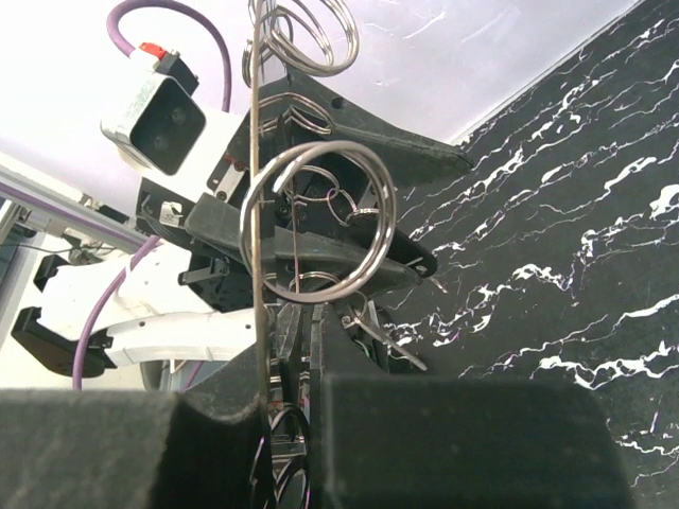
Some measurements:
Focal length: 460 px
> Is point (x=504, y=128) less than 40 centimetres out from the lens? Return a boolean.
false
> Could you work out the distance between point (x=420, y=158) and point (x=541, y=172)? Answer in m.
0.388 metres
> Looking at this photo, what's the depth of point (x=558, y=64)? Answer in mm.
611 millimetres
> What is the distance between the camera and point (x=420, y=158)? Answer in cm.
23.0 centimetres
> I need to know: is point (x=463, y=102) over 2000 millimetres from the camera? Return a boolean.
false
